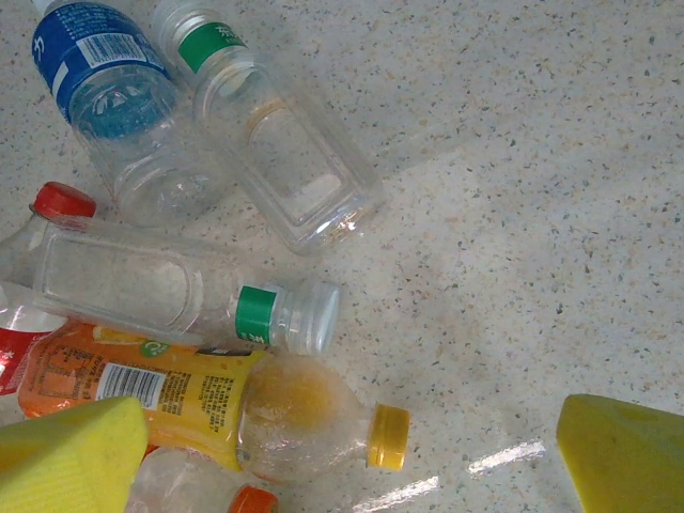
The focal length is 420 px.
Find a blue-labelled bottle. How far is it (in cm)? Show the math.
Pixel: (105, 75)
Edges: (74, 132), (168, 77)
Size in the image = √((168 - 74)² + (132 - 77)²) = 109 px
Physical size ≈ 6.0 cm
Distance from the camera = focal length × physical size / size in the image = 420 × 6.0 / 109 = 23.1 cm
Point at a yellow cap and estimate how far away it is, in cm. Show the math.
Pixel: (392, 421)
Edges: (383, 468), (394, 408)
Size in the image = √((394 - 383)² + (468 - 408)²) = 61 px
Physical size ≈ 2.9 cm
Distance from the camera = focal length × physical size / size in the image = 420 × 2.9 / 61 = 20.0 cm
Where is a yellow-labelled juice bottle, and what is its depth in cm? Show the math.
Pixel: (281, 419)
Edges: (24, 380), (407, 436)
Size in the image = √((407 - 24)² + (436 - 380)²) = 387 px
Physical size ≈ 20.1 cm
Distance from the camera = focal length × physical size / size in the image = 420 × 20.1 / 387 = 21.8 cm
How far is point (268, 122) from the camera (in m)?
0.208
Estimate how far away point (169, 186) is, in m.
0.231
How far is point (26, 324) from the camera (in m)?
0.243
